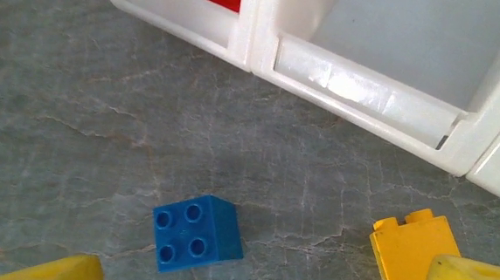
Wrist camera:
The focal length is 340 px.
Question: If the yellow lego seen at (413, 262) tows the lone blue lego seen at (197, 232) behind it, which way is the pair heading in the image, left or right?
Answer: right

Question: From the viewpoint of someone standing in front of the camera but facing toward the lens, on which side, left or right, does the lone blue lego seen at (197, 232) sit relative to the yellow lego seen at (413, 262)?
Answer: right

